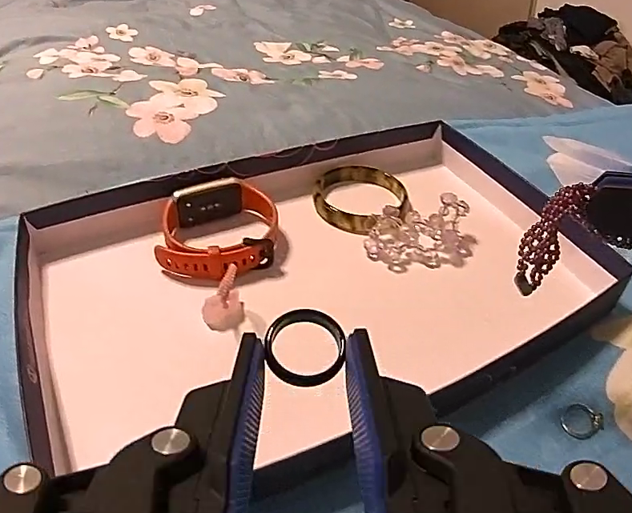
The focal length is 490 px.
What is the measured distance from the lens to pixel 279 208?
309 millimetres

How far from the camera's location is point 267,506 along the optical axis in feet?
0.557

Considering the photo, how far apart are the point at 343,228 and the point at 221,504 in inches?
9.20

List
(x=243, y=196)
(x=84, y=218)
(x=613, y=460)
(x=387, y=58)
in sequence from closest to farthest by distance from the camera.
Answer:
(x=613, y=460) < (x=84, y=218) < (x=243, y=196) < (x=387, y=58)

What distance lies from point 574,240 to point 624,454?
0.135 meters

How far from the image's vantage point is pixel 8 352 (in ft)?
0.681

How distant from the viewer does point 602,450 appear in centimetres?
18.7

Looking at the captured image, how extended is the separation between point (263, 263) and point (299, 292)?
0.028 m

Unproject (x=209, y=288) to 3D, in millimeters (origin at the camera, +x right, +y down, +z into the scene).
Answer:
(-55, 17, 254)

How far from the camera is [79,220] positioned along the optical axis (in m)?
0.263

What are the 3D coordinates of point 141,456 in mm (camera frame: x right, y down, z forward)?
(-30, 35, 76)

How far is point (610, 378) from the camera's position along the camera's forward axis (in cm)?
21.7

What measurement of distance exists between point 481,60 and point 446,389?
32.44 inches

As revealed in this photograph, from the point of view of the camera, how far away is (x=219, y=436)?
0.086 metres

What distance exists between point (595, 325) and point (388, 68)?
61.4 centimetres

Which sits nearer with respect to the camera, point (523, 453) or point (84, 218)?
point (523, 453)

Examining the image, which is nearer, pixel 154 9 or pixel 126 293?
pixel 126 293

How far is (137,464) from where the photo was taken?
0.244 feet

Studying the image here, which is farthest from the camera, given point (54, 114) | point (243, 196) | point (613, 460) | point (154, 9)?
point (154, 9)

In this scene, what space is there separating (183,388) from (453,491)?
16.1 centimetres

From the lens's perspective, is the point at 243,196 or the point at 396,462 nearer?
the point at 396,462

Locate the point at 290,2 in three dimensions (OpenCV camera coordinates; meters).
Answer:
(-0.060, -0.619, 1.091)

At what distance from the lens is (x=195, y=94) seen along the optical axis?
0.560 m
